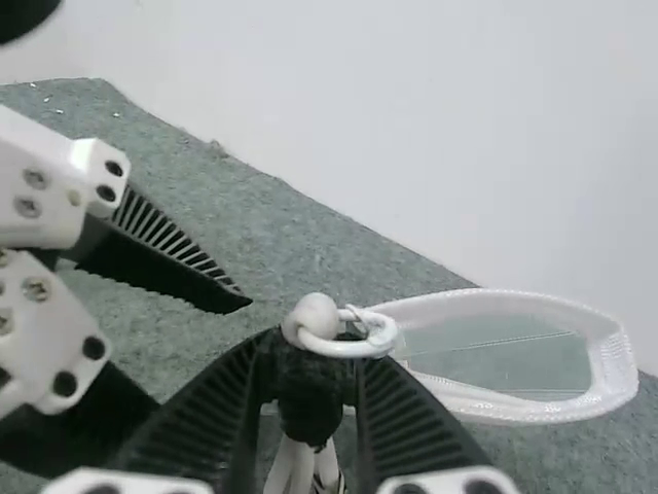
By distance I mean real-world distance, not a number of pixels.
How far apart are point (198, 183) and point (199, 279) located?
404mm

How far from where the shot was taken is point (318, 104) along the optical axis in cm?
53.9

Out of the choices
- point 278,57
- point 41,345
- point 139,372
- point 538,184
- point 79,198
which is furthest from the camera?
point 278,57

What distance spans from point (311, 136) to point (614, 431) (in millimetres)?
427

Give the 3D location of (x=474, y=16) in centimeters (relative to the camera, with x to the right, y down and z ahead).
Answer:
(12.6, -21.5, 43.3)

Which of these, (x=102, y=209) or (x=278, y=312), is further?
(x=278, y=312)

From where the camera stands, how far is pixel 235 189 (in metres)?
0.541

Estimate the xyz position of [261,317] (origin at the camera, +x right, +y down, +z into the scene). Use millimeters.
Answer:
(-64, 58, 384)

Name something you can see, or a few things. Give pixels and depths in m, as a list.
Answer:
- pale wall (411,124): 0.498 m

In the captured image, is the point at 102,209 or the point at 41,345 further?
the point at 102,209

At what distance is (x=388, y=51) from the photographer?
482 millimetres

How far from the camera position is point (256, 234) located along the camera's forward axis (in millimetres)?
481

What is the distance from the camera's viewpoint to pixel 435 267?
20.87 inches

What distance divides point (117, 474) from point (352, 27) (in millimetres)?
500

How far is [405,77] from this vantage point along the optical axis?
48.3 centimetres

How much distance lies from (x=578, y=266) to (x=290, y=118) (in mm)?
360

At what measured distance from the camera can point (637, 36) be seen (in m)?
0.381

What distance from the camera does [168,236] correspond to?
0.474 ft
